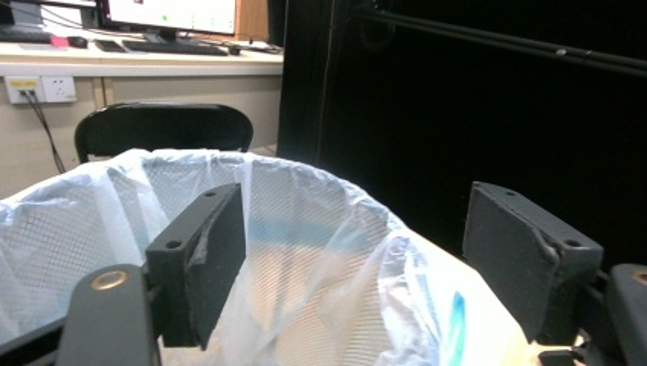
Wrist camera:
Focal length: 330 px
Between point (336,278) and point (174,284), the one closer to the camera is point (174,284).
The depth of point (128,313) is 5.5 centimeters.
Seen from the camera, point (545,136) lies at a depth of 115.2 centimeters.
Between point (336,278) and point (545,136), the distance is 119.2 centimeters.
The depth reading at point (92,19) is 150.7 centimeters.
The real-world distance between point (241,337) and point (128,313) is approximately 33.0 centimeters.
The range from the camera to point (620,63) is 97.1 centimeters.
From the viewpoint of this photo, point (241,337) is 34.8 centimeters away.
